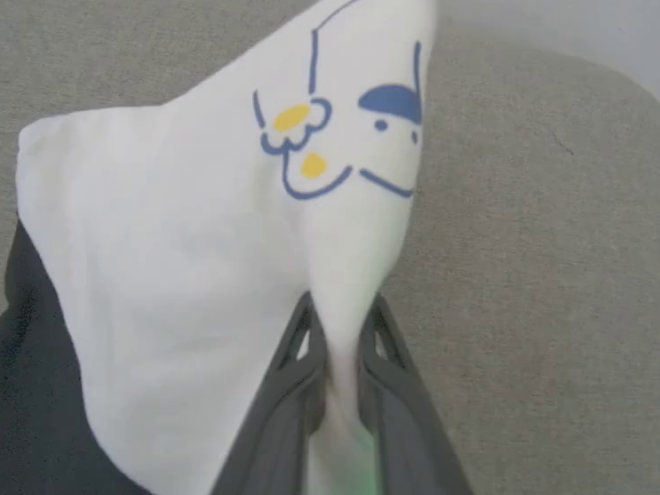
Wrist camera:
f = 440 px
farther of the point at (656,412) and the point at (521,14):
the point at (521,14)
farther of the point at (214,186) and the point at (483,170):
the point at (483,170)
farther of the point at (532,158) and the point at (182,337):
the point at (532,158)
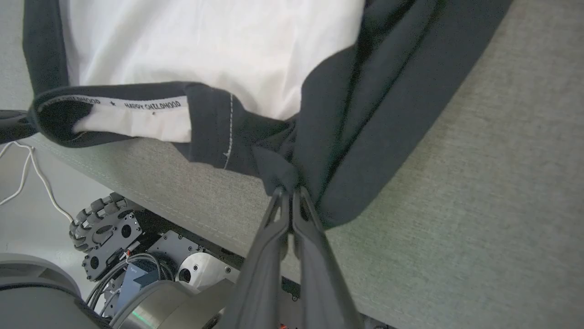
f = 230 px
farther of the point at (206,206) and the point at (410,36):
the point at (206,206)
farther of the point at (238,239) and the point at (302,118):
the point at (238,239)
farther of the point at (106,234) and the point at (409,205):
the point at (106,234)
